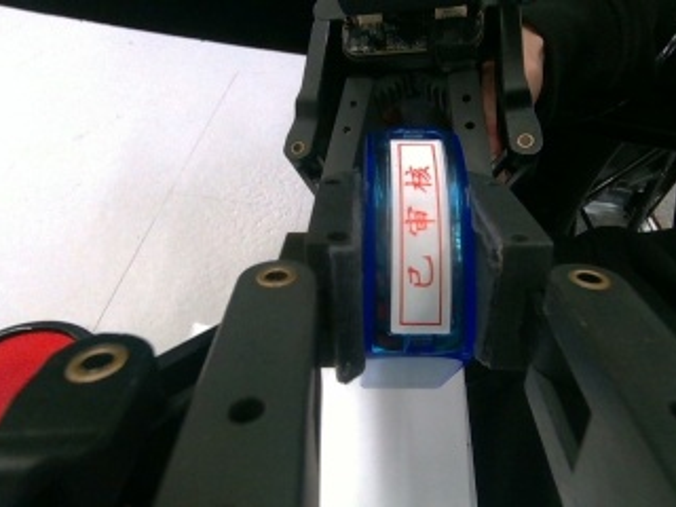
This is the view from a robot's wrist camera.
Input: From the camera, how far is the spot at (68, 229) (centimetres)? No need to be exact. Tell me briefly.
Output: From the viewpoint of this photo, the spot at (68, 229) is 30 centimetres away.
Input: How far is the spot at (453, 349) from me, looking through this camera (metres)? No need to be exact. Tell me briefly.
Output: Along the camera's viewing axis, the spot at (453, 349) is 0.10 metres out.
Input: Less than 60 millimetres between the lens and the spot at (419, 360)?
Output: no
